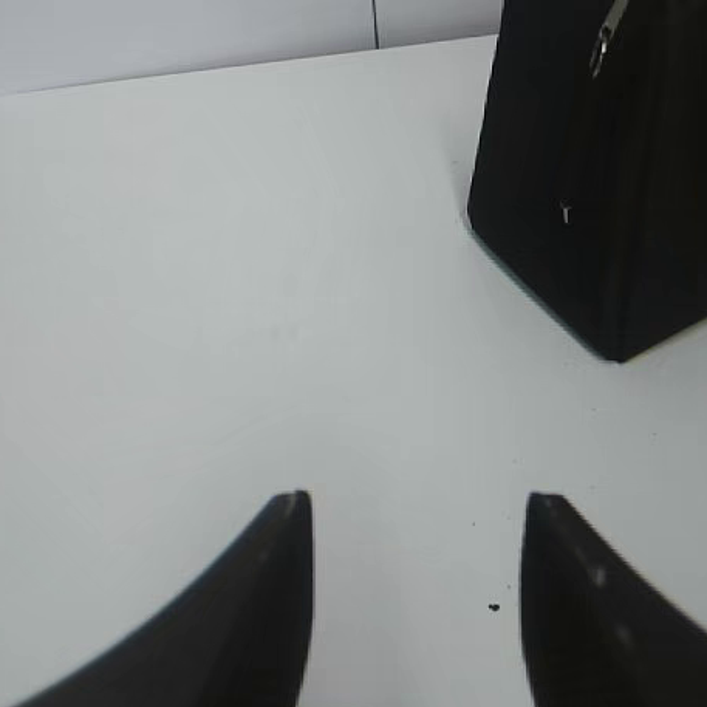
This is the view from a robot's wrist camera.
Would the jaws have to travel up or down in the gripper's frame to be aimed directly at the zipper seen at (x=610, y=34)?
Up.

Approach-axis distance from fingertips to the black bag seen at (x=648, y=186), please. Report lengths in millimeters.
250 mm.

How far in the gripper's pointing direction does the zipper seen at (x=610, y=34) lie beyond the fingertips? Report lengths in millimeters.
246 mm.

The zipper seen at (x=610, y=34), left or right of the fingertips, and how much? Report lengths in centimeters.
Right: 8.2 cm.

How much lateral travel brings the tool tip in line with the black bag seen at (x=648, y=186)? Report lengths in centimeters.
Right: 10.7 cm.

